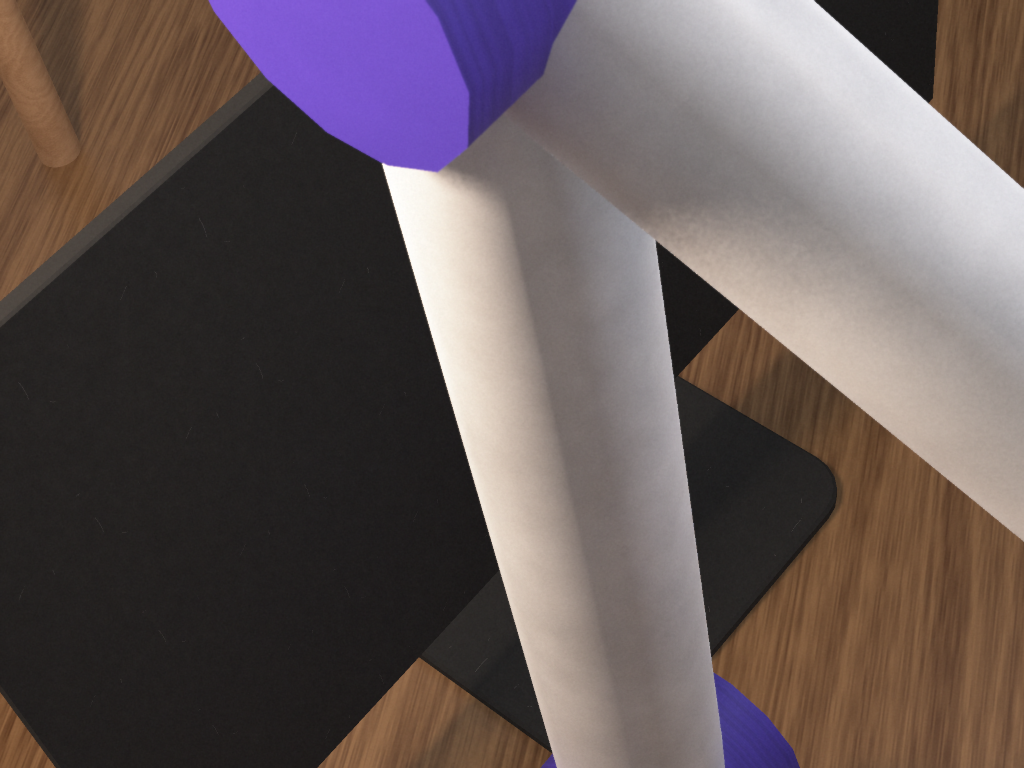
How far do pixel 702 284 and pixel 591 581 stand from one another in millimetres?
432

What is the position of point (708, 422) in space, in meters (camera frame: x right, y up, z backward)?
(0.109, -0.021, -1.102)

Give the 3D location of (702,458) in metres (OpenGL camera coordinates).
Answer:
(0.104, -0.041, -1.089)

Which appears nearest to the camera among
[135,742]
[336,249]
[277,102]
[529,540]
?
[529,540]

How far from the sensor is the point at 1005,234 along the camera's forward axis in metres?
0.434

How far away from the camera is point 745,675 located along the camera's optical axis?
1020mm

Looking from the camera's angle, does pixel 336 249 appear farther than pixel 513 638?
No

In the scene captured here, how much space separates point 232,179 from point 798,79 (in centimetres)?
29.7

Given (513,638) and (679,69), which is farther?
(513,638)

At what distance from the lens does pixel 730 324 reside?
115.2 centimetres

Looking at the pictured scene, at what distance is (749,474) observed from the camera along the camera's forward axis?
3.540 ft

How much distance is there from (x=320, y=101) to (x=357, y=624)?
1.601 feet

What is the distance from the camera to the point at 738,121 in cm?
41.0

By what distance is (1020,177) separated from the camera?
3.897 feet

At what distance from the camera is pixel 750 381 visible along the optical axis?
1.127 metres

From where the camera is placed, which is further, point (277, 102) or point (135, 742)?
point (135, 742)

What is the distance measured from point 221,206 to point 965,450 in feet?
1.004

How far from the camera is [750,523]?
1061 mm

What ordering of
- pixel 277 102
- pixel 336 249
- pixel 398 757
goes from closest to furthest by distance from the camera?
1. pixel 277 102
2. pixel 336 249
3. pixel 398 757

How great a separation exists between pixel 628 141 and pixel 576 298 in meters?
0.075

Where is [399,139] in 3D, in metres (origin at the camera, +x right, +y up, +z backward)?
(-0.024, 0.051, -0.417)

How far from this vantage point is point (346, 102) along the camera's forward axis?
0.421 meters

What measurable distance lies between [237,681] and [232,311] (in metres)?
0.196
